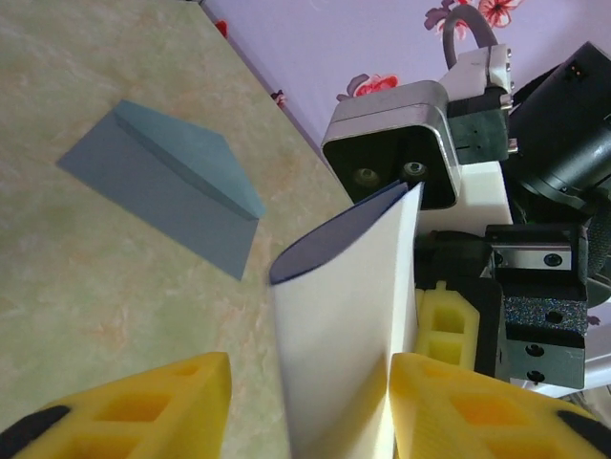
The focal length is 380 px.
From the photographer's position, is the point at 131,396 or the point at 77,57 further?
the point at 77,57

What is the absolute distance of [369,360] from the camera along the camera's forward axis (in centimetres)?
9.6

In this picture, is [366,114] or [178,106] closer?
[366,114]

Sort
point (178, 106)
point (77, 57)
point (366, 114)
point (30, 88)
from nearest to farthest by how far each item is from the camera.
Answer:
point (366, 114)
point (30, 88)
point (77, 57)
point (178, 106)

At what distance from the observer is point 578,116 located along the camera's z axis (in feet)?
0.555

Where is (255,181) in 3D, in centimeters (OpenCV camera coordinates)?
(-7.4, -7.1, 55.6)

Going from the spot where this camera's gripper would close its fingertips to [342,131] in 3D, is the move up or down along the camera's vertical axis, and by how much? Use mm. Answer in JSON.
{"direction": "up", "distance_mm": 65}

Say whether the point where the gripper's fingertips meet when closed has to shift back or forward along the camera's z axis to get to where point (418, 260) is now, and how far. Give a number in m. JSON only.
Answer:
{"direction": "forward", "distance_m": 0.060}

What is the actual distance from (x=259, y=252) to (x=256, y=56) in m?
0.453

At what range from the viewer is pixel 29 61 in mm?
379

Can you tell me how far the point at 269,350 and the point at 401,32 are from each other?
1.832 feet

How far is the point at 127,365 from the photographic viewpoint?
0.309 metres

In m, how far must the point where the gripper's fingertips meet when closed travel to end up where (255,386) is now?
0.325

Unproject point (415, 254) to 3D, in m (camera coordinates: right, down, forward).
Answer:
(0.046, 0.011, 0.157)

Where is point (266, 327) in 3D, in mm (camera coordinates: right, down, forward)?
(-45, 114, 436)

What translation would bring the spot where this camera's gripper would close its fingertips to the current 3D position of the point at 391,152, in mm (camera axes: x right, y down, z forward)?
(29, -57, 37)

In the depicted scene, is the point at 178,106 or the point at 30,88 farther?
the point at 178,106

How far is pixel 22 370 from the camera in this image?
0.851 feet

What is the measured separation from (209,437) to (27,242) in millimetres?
303

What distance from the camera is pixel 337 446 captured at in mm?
91

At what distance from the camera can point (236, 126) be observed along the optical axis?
590mm

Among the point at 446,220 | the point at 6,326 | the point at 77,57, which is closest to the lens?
the point at 446,220

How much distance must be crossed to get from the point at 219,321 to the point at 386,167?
1.004ft

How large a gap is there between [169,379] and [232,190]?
0.429 metres

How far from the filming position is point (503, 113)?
0.118 metres

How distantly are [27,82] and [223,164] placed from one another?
0.210 meters

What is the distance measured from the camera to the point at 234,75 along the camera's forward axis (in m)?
0.662
